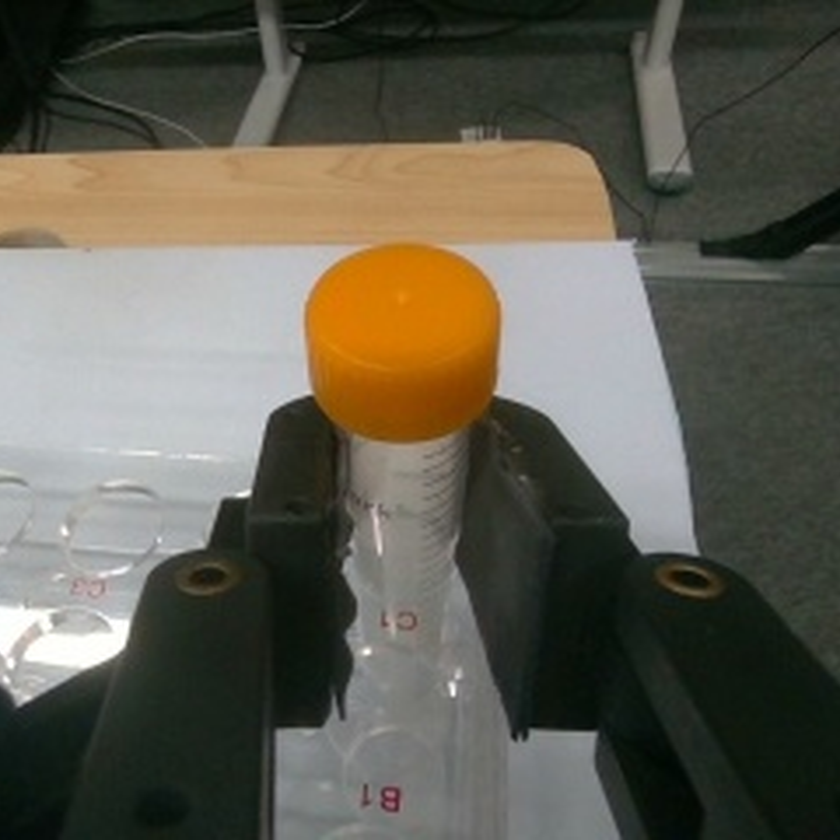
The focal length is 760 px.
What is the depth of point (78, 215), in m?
0.339
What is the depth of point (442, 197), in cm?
31.9
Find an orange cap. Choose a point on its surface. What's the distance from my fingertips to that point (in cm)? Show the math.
Where the fingertips would meet: pixel (387, 477), depth ≈ 11.2 cm
Orange cap: pixel (404, 302), depth ≈ 6.7 cm
Ahead = object depth − fingertip depth = 6.7 − 11.2 = -4.5 cm
Right of the fingertips ≈ -0.2 cm
Down from the fingertips ≈ -1.9 cm
Straight-line distance = √(ahead² + right² + down²) = √((-4.5)² + (-0.2)² + (-1.9)²) = 4.9 cm
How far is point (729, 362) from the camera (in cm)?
102.0
